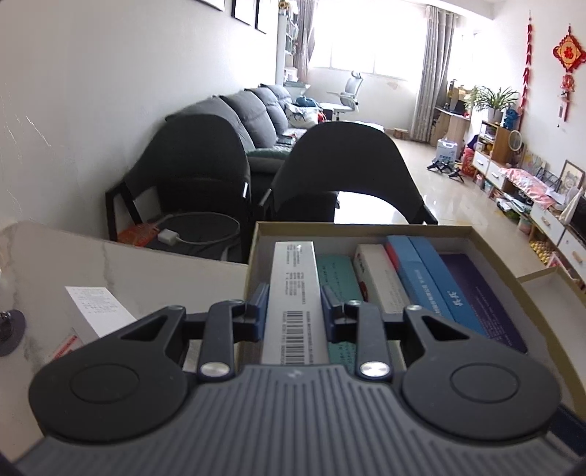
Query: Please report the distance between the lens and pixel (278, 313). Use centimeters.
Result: approximately 11.9 centimeters
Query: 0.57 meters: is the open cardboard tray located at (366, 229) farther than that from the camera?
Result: no
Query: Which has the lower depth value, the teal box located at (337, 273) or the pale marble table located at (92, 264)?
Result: the teal box
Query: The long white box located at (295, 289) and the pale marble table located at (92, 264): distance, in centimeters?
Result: approximately 39.6 centimeters
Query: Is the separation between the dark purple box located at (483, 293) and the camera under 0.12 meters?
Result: no
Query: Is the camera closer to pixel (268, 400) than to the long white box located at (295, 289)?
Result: yes
